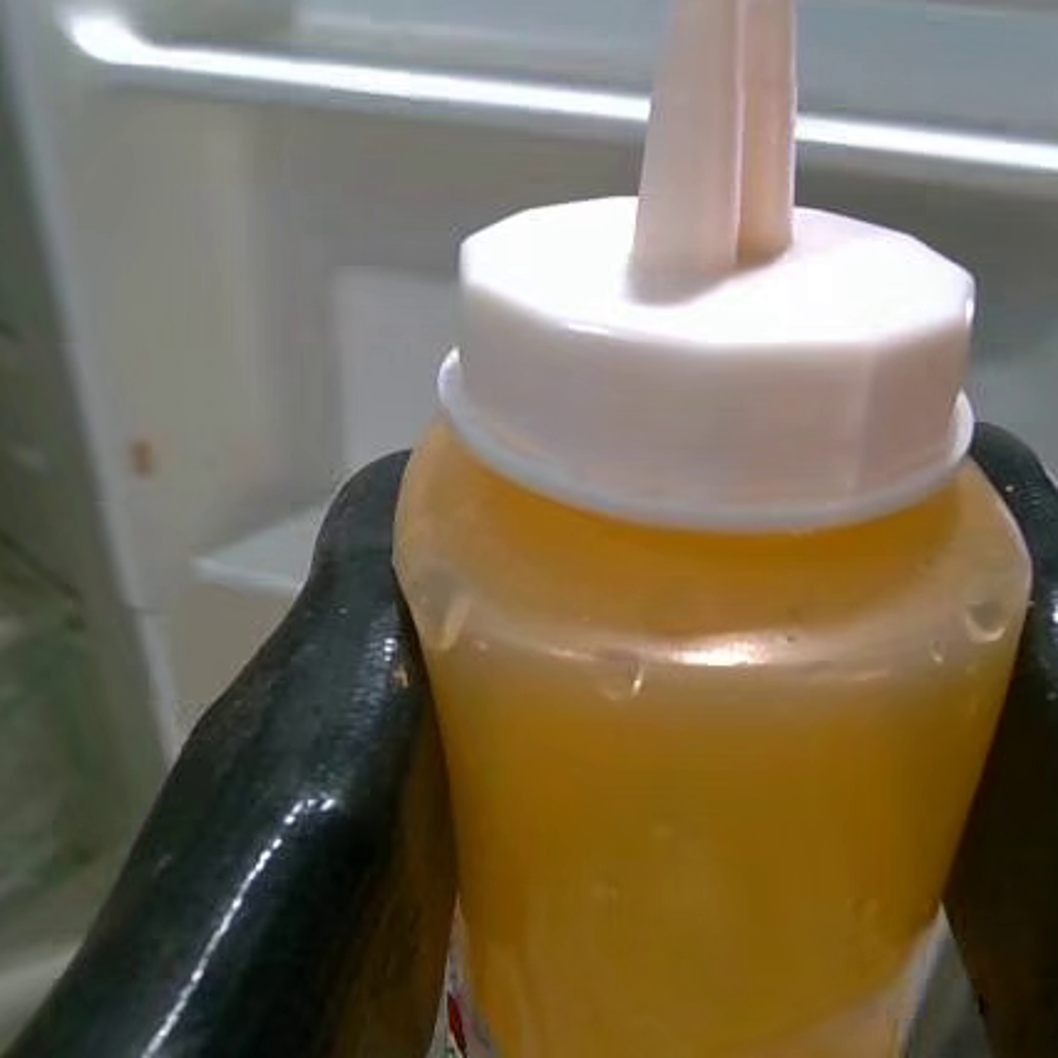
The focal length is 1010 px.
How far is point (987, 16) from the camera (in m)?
0.254
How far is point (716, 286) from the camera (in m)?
0.061
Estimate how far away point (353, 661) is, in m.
0.062
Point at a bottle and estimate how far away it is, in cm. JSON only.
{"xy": [711, 562], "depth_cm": 6.0}
